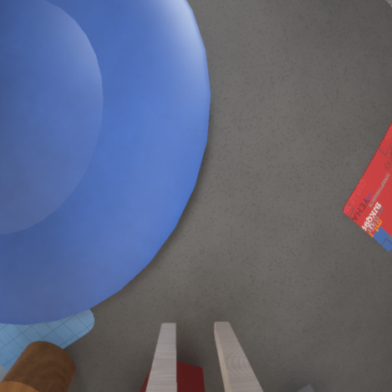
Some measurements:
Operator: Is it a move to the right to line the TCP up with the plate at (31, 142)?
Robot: Nope.
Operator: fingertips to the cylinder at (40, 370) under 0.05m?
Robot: Nope.
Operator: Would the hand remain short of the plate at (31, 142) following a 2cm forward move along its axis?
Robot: Yep.
